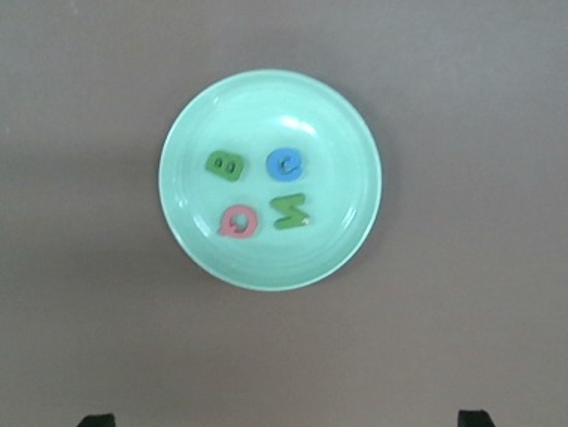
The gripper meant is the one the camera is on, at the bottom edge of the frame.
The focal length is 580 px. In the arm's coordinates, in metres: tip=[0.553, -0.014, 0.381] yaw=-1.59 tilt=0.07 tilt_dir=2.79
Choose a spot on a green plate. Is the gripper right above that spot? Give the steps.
Green plate: pixel (270, 167)
Where the gripper would land: (319, 199)
Offset right in the picture ≈ -0.045 m
Offset up in the picture ≈ 0.030 m
Picture right, in the arm's axes = (cos(yaw), sin(yaw)) = (cos(-1.59), sin(-1.59)) = (-0.019, -1.000)
Picture up, in the arm's axes = (-sin(yaw), cos(yaw)) = (1.000, -0.019)
Move = offset right * picture right + offset up * picture up = -0.045 * (-0.019, -1.000) + 0.030 * (1.000, -0.019) = (0.031, 0.044) m
New position = tip + move = (0.553, -0.014) + (0.031, 0.044) = (0.584, 0.030) m
Distance to move = sqrt(0.031^2 + 0.044^2) = 0.054 m
Lined up (within 0.02 m)? 0.054 >= 0.02, so no
